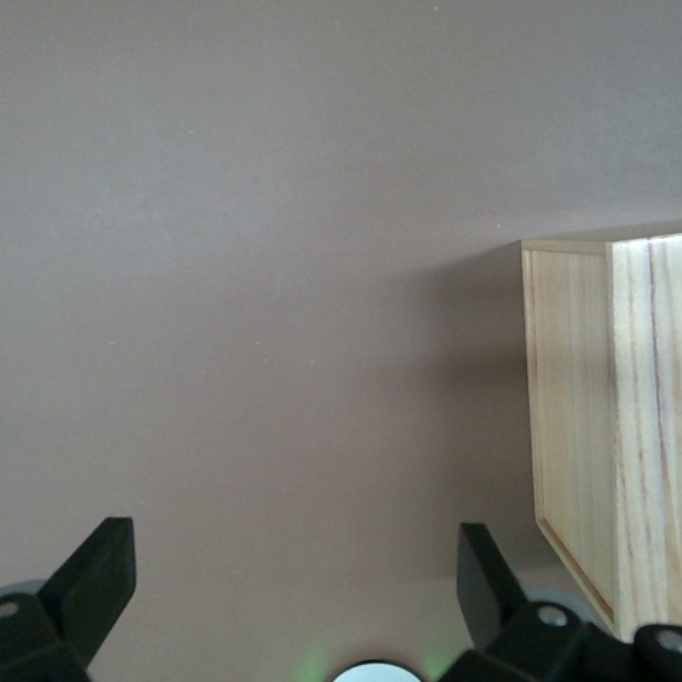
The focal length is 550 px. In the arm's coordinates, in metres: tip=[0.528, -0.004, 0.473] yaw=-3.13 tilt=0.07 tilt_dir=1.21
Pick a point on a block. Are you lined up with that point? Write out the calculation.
Block: pixel (654, 323)
Spot straight below the gripper: (333, 337)
Error right in the image ~ 0.247 m
Error up in the image ~ 0.036 m
Image right, in the arm's axes = (cos(yaw), sin(yaw)) = (cos(-3.13), sin(-3.13)) = (-1.000, -0.012)
Image up, in the arm's axes = (-sin(yaw), cos(yaw)) = (0.012, -1.000)
Move = error right * image right + error up * image up = 0.247 * (-1.000, -0.012) + 0.036 * (0.012, -1.000) = (-0.247, -0.039) m
Target = tip + move = (0.528, -0.004) + (-0.247, -0.039) = (0.281, -0.043) m
Length of the move = sqrt((-0.247)**2 + (-0.039)**2) = 0.250 m
Lined up (within 0.02 m)? 0.250 >= 0.02, so no
